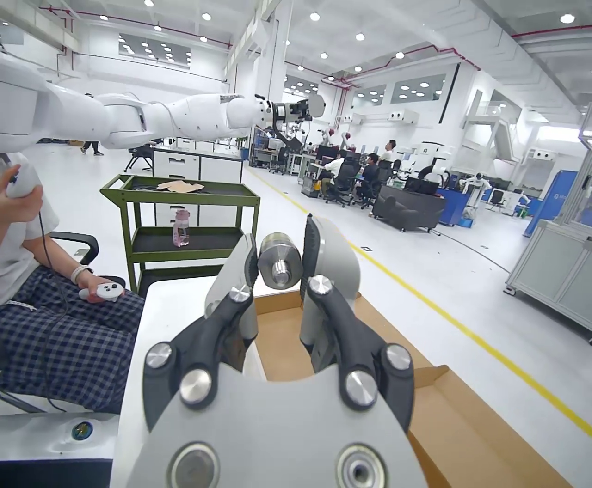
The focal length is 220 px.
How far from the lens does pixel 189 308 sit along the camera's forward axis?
2.076 ft

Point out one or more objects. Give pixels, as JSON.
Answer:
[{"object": "metal cylinder", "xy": [277, 268]}]

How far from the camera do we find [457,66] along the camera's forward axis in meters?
4.144

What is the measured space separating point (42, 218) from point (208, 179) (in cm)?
142.6

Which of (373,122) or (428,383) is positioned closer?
(428,383)

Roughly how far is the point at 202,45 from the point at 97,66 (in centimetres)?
292.9

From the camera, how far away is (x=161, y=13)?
4829 mm

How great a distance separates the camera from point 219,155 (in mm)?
1907

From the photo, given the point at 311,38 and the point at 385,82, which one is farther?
the point at 385,82

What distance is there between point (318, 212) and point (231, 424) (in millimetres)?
3659

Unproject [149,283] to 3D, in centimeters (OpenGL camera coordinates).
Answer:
(-83.0, -29.3, -131.3)

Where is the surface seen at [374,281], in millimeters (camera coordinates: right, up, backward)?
(792, -431, -2006)

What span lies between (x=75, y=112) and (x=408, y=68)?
699.9 cm

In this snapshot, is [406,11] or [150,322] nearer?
[150,322]

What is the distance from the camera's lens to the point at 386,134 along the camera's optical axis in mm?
5765

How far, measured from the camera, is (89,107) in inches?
16.14

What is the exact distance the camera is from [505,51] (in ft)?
8.686

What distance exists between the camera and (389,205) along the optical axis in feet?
11.984
